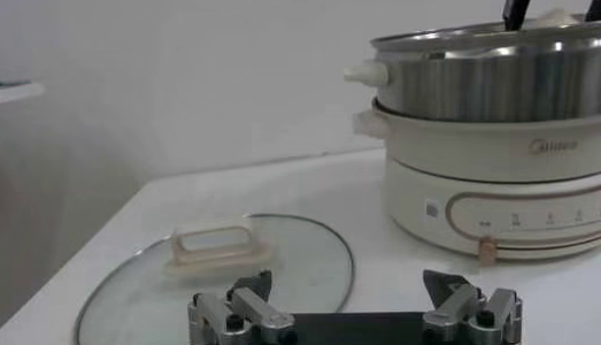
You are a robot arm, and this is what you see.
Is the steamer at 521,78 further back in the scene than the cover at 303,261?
no

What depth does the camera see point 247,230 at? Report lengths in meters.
0.389m

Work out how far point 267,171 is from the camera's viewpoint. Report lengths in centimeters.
72.5cm

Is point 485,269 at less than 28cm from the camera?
no

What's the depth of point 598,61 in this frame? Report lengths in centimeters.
28.0cm

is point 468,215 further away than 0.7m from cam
no

